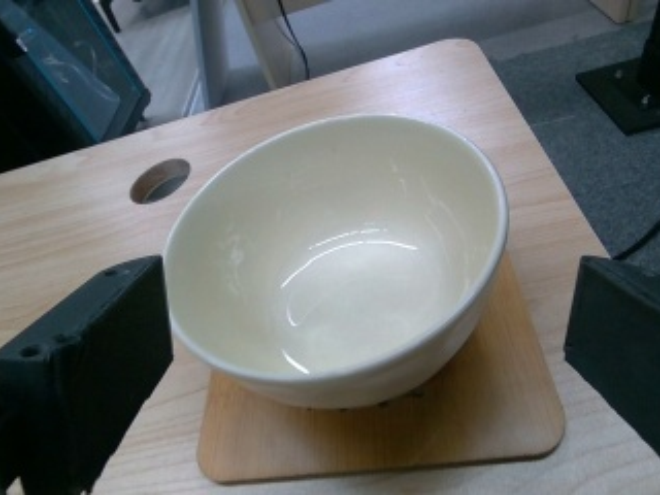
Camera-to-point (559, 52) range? Around 139.7 cm.
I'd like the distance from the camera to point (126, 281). Around 7.8 cm.
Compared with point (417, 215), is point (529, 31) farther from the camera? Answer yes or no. Yes.
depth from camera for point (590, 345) Around 8.5 cm.
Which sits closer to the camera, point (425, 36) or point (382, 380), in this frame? Point (382, 380).
